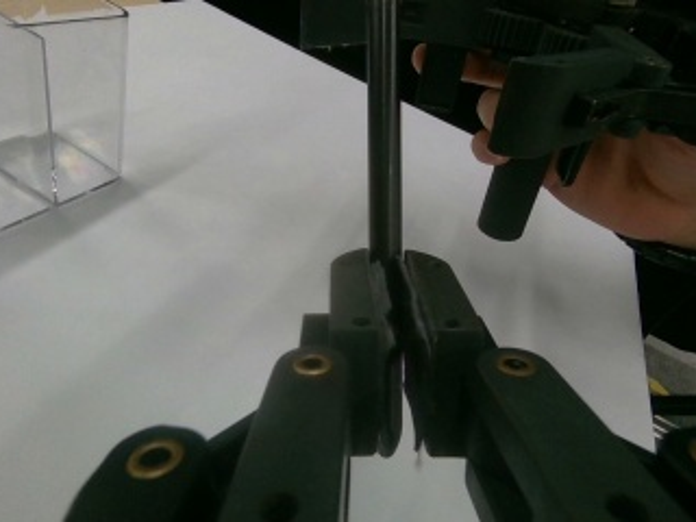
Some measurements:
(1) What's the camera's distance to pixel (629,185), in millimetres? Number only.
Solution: 226
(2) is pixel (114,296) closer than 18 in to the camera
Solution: Yes
